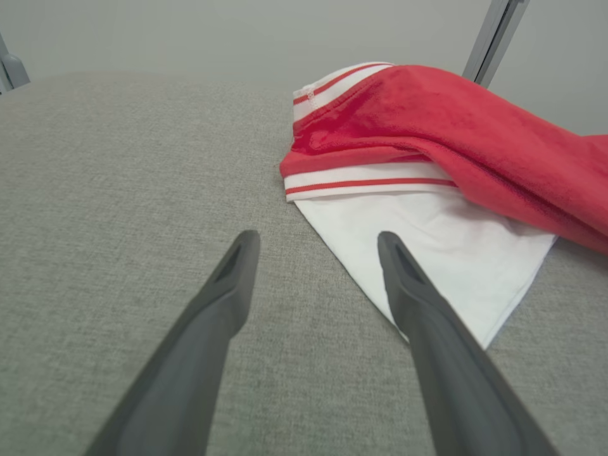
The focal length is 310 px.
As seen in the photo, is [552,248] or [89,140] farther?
[89,140]

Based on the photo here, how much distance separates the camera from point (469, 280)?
161 millimetres

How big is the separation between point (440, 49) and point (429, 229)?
21.56 inches

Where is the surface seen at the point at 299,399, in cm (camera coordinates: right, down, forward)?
(-0.2, 6.7, 12.4)

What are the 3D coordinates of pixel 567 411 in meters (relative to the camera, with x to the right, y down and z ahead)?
(0.112, 0.079, 0.123)

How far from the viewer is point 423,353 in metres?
0.068

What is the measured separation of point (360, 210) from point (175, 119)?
0.189m

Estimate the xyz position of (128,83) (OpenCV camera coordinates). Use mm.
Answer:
(-192, -158, 347)

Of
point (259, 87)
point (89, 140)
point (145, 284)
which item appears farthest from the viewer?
point (259, 87)

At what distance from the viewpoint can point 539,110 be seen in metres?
0.622

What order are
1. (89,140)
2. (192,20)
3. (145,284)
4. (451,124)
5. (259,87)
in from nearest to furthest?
1. (145,284)
2. (451,124)
3. (89,140)
4. (259,87)
5. (192,20)

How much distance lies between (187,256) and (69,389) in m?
0.070

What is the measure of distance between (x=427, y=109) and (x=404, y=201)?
0.195ft

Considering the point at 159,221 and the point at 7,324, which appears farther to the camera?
the point at 159,221

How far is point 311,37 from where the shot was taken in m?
0.588

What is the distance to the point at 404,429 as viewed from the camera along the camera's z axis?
0.388ft

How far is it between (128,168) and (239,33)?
0.512 metres

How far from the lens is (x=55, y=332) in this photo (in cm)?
13.7

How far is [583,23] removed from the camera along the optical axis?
1.656 ft

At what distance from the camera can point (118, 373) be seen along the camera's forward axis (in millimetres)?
127

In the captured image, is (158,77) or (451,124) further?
(158,77)

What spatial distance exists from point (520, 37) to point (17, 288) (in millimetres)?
778

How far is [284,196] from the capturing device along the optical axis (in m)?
0.205
